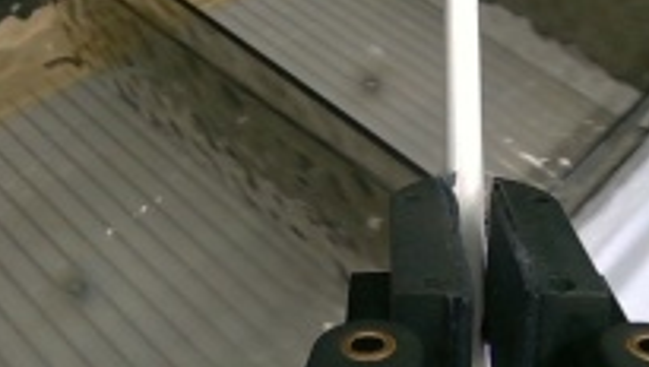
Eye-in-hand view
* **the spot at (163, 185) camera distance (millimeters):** 316
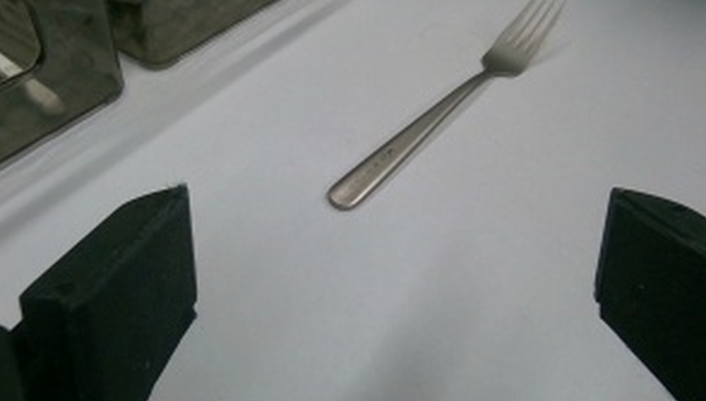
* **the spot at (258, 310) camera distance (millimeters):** 173
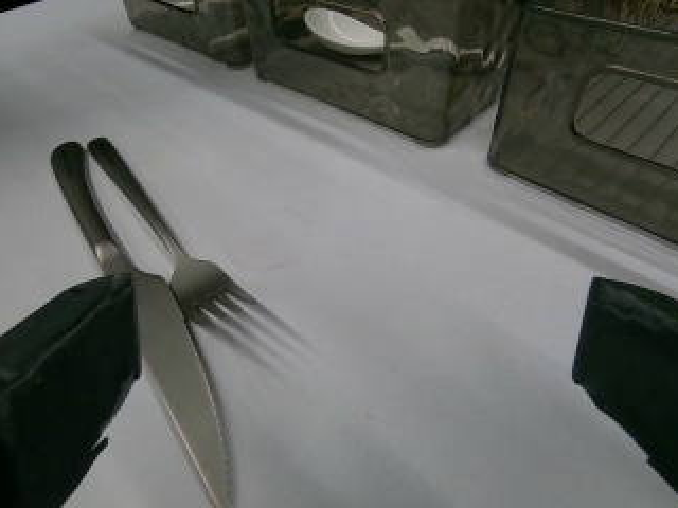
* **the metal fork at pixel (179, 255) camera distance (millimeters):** 202
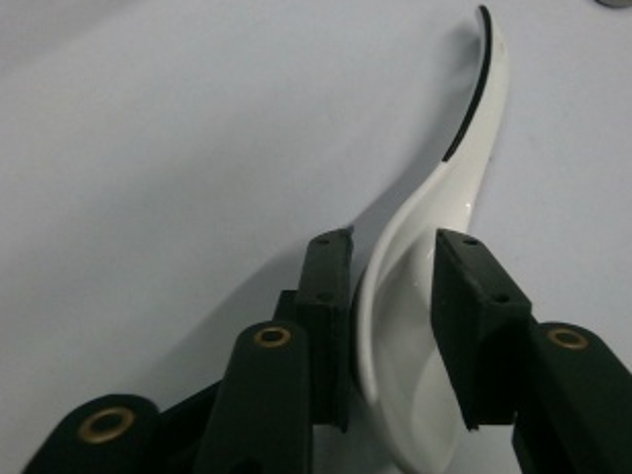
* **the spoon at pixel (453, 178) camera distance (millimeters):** 108
